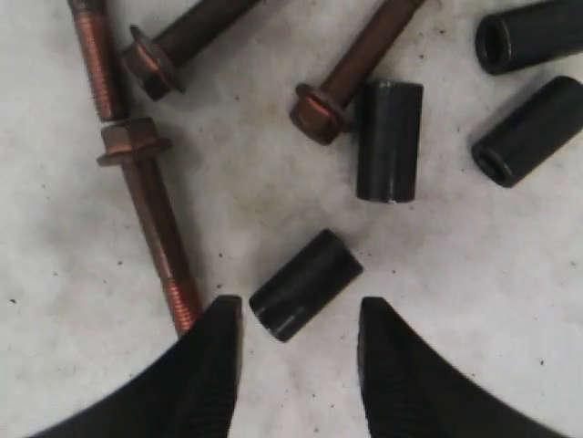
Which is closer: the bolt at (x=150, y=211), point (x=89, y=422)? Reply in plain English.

Weighing the bolt at (x=150, y=211) against point (x=89, y=422) for camera distance, the nearer is point (x=89, y=422).

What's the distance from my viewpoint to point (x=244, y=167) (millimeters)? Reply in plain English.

Along the camera's viewing axis, point (x=244, y=167) is 140 mm out.

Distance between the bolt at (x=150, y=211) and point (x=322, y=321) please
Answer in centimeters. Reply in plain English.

A string stretched from the bolt at (x=150, y=211) to point (x=322, y=321) would measure 7.0 cm.

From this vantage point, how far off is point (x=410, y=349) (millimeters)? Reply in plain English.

Seen from the camera, point (x=410, y=349) lies at a depth of 87 mm.

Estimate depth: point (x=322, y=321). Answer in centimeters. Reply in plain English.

Relative to the camera, point (x=322, y=321) sits at a depth of 15.5 cm.

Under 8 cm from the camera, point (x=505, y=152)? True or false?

false

